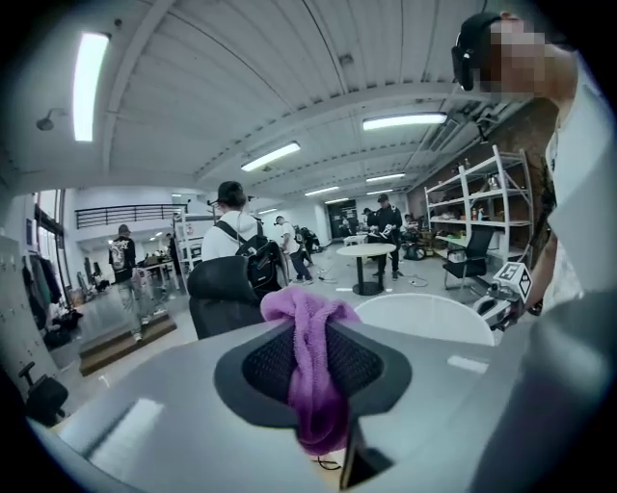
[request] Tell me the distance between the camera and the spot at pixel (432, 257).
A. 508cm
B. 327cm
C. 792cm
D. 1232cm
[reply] B. 327cm
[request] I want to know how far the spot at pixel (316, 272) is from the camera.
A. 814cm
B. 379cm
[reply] B. 379cm
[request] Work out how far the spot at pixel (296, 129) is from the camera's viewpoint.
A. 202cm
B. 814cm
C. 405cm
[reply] A. 202cm
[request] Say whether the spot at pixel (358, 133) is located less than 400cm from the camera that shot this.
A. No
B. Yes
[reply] B. Yes
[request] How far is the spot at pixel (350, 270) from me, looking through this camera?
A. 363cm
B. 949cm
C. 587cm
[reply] A. 363cm
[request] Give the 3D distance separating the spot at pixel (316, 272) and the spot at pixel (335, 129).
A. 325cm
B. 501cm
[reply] A. 325cm
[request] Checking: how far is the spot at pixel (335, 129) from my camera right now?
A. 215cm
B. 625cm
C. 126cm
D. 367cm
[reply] A. 215cm
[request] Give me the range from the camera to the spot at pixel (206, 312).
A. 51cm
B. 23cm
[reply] A. 51cm
